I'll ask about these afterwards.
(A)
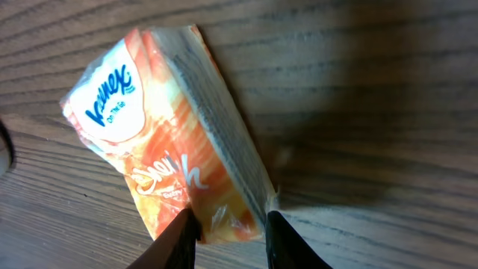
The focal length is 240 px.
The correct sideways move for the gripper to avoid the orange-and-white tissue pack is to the right.
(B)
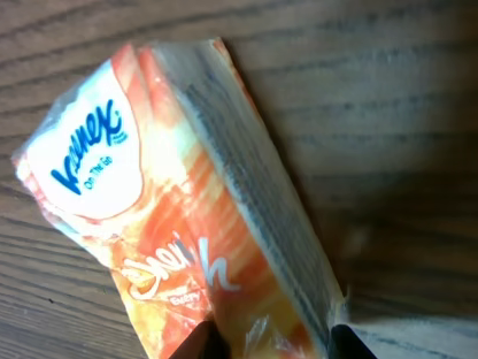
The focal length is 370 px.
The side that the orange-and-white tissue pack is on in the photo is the left.
